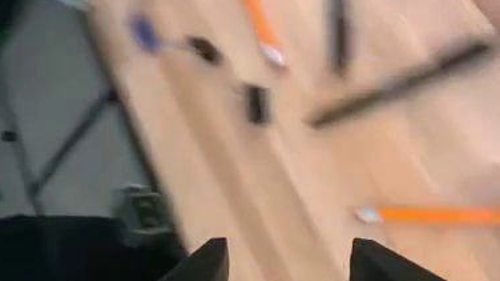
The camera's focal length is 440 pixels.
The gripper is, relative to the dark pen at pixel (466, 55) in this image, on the left.
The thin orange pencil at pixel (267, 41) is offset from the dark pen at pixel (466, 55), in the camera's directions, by 13 centimetres to the left, 4 centimetres up and 9 centimetres forward.
